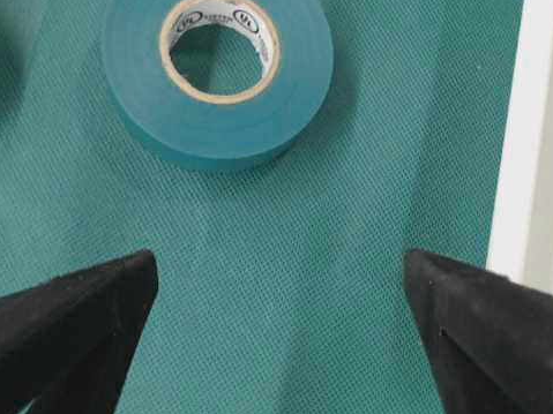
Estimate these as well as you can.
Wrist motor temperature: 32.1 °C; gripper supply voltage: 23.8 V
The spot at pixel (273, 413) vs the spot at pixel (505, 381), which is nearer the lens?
the spot at pixel (505, 381)
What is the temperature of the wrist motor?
The wrist motor is at 32.1 °C.
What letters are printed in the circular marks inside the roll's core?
UL
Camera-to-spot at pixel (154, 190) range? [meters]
0.234 metres
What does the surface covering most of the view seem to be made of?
woven fabric
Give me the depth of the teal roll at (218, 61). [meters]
0.247 metres
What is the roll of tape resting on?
a green cloth
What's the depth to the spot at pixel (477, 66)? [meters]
0.262 metres
